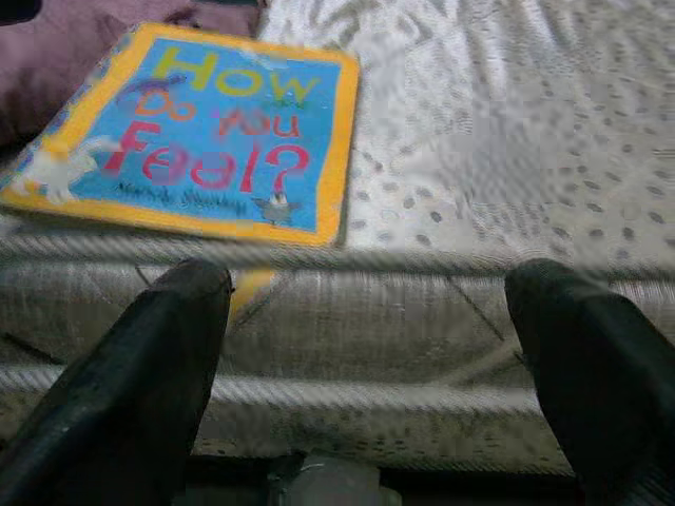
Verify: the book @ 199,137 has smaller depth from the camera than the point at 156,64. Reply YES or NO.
YES
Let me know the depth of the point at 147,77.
28.0 centimetres
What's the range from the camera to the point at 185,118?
25.9 centimetres
